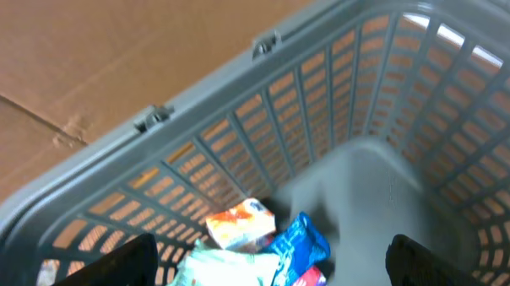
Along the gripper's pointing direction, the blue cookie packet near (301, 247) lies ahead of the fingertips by 16 cm.
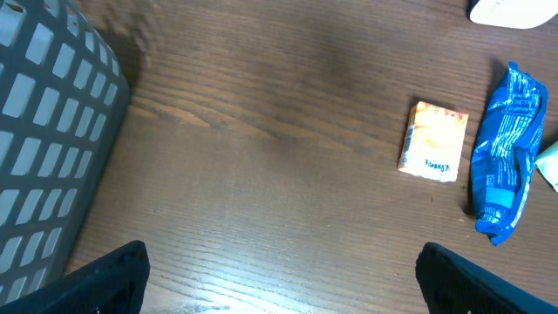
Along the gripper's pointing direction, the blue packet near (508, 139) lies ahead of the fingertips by 21 cm.
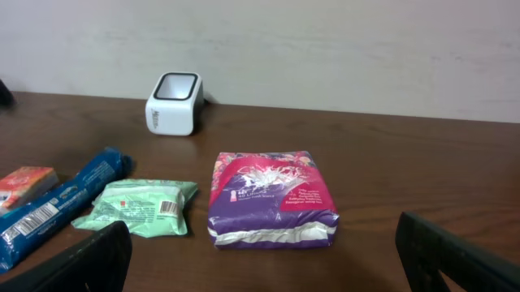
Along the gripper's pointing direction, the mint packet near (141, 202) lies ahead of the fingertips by 17 cm.
